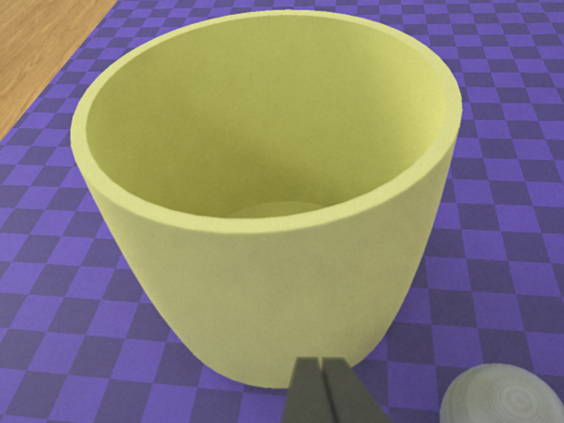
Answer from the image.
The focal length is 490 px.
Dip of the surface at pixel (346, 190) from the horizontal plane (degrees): 82
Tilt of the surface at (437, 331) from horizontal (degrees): 0
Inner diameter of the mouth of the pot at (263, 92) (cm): 11.5
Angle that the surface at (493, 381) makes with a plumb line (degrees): 64
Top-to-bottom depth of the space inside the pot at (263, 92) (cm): 9.9
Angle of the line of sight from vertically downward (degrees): 45
